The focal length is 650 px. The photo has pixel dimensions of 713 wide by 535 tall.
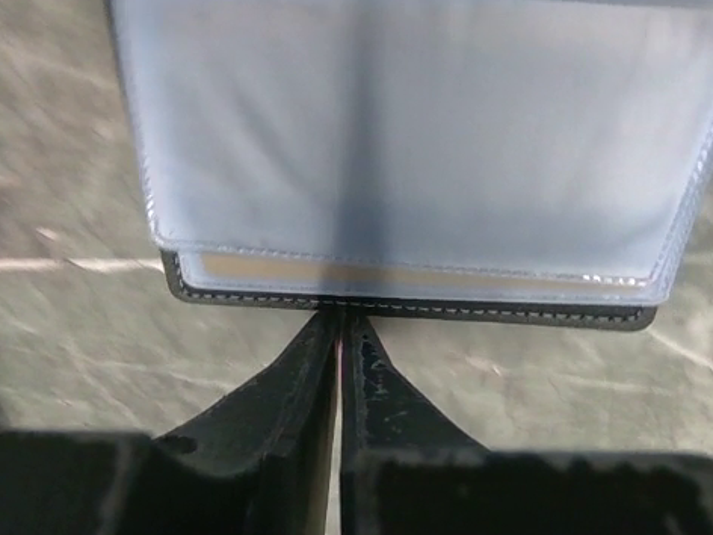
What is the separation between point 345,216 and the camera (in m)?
0.120

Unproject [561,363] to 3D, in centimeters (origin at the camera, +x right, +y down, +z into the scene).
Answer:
(4.9, 2.3, 15.7)

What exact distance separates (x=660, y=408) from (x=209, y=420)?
12.7 cm

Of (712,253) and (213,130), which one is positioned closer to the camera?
(213,130)

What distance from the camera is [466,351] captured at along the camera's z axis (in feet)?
0.512

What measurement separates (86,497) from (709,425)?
175mm

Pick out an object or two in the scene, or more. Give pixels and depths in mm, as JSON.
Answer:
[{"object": "pale blue sleeves", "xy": [408, 153], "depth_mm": 111}, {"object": "tan strip", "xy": [408, 275], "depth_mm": 128}]

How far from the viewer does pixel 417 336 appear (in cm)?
15.4

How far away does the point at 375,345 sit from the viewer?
118 millimetres

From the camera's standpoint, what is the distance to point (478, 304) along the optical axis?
5.25 inches

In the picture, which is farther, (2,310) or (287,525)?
(2,310)

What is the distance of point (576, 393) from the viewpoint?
0.538 feet

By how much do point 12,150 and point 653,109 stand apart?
0.385 ft

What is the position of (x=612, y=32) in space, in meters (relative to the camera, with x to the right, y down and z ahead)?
(0.038, -0.035, 0.096)

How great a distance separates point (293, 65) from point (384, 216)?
0.032 meters

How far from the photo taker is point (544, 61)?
0.325 ft

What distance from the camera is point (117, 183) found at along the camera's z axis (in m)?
0.131
